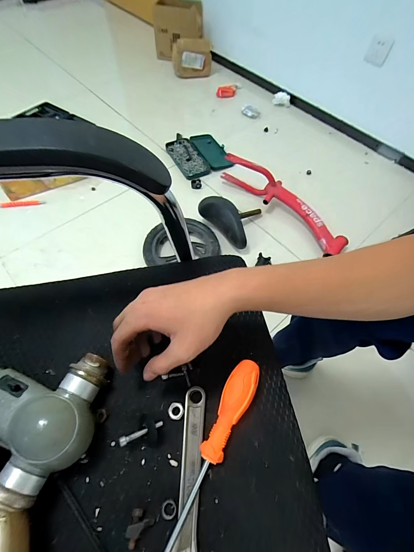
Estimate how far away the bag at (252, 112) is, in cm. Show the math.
Edge pixels: (242, 108), (259, 117)
Actual size ≈ 10.5 cm
Size in pixels = √((259 - 242)² + (117 - 108)²) = 19 px
Focal length ≈ 270 px
Depth = focal length · actual size / size in pixels = 270 · 10.5 / 19 = 149.2 cm
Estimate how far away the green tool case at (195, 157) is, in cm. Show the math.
Edge pixels: (178, 134), (207, 174)
Actual size ≈ 23.4 cm
Size in pixels = √((207 - 178)² + (174 - 134)²) = 49 px
Depth = focal length · actual size / size in pixels = 270 · 23.4 / 49 = 128.9 cm
